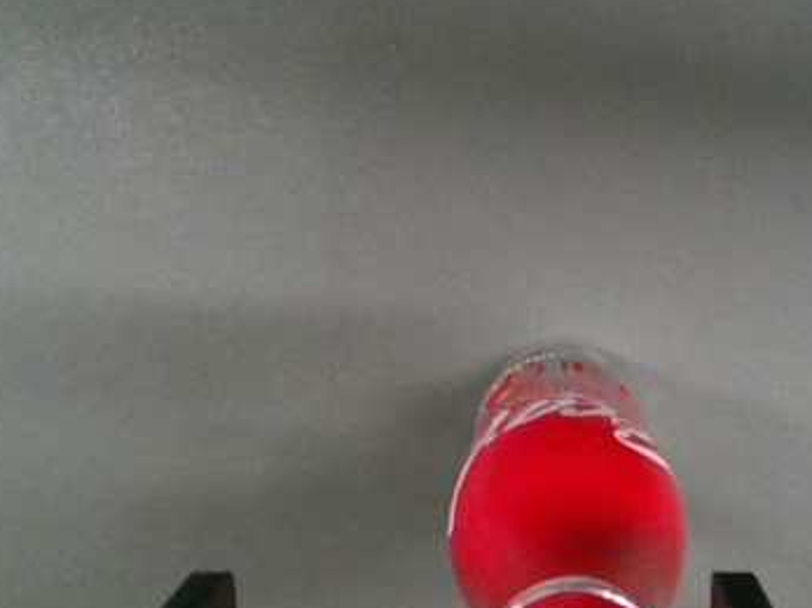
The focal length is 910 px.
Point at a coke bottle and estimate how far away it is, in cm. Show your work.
Pixel: (567, 510)
Endpoints: (459, 585), (677, 585)
Size in pixels = 677 − 459 = 218 px
Physical size ≈ 4.2 cm
Distance from the camera = focal length × physical size / size in pixels = 910 × 4.2 / 218 = 17.5 cm
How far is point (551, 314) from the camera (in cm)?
29.6
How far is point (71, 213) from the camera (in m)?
0.294
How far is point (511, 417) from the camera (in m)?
0.209
